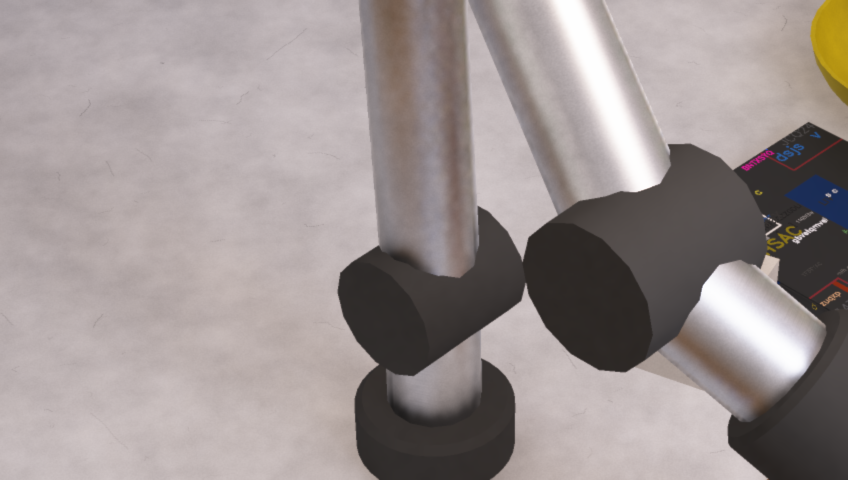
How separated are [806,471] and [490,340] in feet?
1.333

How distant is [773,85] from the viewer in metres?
1.369

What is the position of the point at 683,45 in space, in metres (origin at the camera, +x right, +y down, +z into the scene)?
(0.175, -0.131, 1.410)

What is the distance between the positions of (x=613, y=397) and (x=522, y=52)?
0.375m

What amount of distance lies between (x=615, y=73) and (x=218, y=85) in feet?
2.060

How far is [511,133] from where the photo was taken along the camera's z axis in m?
1.332

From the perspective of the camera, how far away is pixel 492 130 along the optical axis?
1336mm

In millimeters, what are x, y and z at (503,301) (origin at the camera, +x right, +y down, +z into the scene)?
(39, 30, 1035)

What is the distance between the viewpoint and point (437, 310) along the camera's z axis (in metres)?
1.002

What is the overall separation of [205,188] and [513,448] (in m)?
0.304

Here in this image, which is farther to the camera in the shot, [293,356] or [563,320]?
[293,356]

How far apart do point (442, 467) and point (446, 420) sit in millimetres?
24

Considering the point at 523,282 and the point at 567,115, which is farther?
the point at 523,282

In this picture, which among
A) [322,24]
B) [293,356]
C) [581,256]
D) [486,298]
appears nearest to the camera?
[581,256]

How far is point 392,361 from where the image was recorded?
1032mm

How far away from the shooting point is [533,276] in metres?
0.796

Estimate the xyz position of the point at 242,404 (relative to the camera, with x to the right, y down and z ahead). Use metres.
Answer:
(-0.098, 0.089, 1.134)

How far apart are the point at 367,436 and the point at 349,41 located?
426 millimetres

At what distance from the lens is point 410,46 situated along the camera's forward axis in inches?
36.70

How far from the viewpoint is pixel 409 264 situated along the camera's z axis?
1004mm

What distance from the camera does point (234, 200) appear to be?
128.2 cm

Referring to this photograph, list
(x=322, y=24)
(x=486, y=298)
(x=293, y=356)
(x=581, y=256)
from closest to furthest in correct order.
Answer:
(x=581, y=256) < (x=486, y=298) < (x=293, y=356) < (x=322, y=24)
